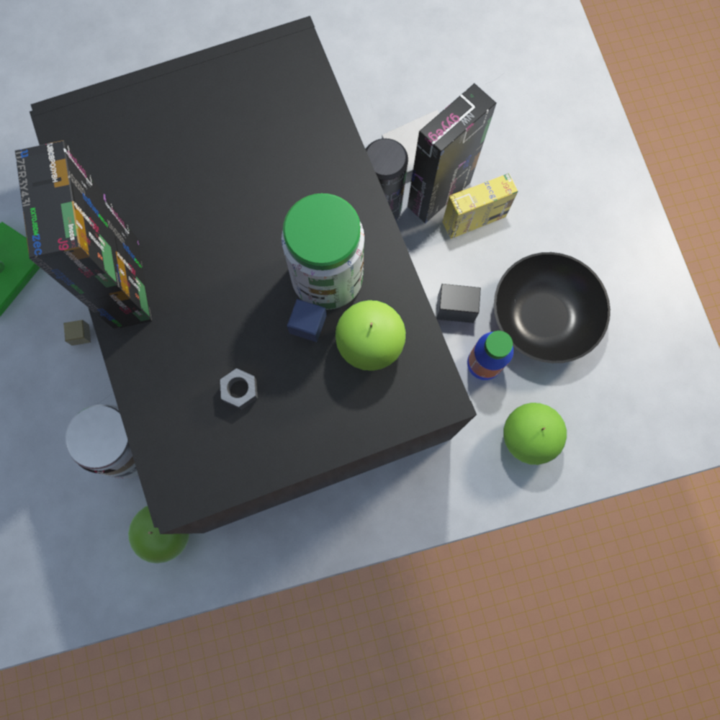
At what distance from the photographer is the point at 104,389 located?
2.904 feet

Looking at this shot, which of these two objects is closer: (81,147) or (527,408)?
(81,147)

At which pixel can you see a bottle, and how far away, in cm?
(490, 355), 80.7 cm

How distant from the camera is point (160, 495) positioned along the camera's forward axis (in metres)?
0.666

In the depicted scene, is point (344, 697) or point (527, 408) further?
point (344, 697)

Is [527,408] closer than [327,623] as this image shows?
Yes

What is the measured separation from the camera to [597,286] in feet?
2.898

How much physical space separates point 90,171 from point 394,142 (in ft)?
1.095

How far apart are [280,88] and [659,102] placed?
1421 millimetres

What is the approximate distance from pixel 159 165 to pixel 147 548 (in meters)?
0.414

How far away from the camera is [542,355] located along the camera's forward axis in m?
0.877

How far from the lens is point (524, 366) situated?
89.5 centimetres

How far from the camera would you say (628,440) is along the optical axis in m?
0.874

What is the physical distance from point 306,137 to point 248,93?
82mm

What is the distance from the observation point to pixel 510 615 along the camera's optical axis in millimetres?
1542

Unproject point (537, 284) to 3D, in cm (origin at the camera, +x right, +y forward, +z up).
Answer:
(22.8, 91.4, 9.7)

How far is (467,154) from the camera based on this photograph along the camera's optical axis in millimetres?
840

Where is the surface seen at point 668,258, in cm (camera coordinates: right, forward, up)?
(40.3, 93.0, 13.3)
